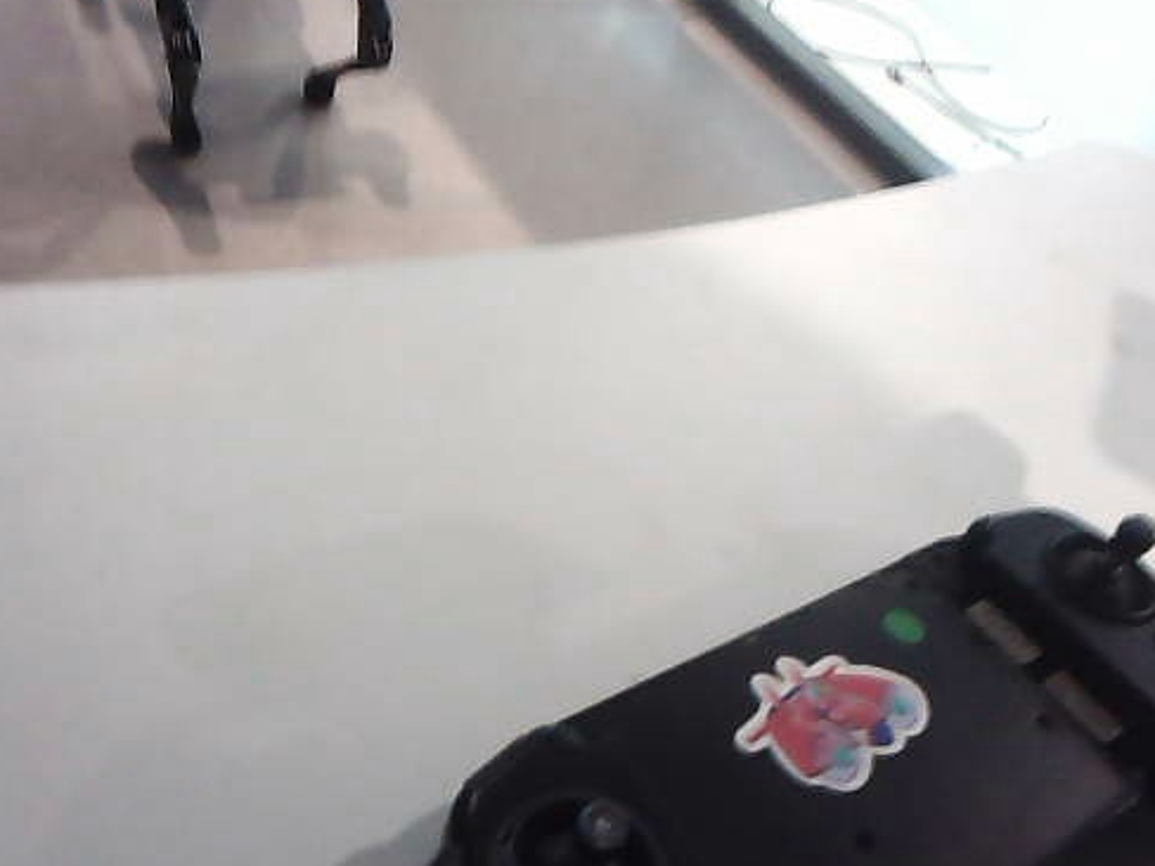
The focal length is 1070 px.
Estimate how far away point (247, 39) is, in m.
1.76
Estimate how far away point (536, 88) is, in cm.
186.2
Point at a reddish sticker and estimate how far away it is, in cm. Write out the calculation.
Position in the image: (829, 715)
Opposite edges: (761, 702), (902, 743)
Apparent span = √((902 - 761)² + (743 - 702)²) = 147 px
Actual span ≈ 3.5 cm
Distance from the camera = focal length · actual span / apparent span = 1070 · 3.5 / 147 = 25.5 cm
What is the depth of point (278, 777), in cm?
24.3
